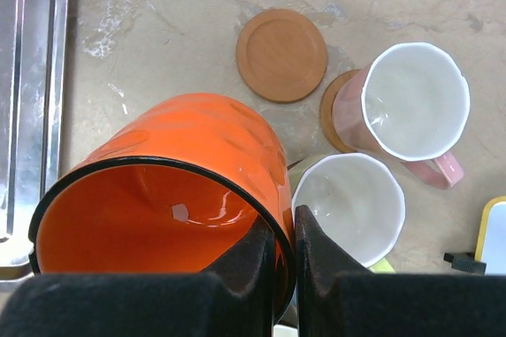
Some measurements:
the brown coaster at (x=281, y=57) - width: 4 inches
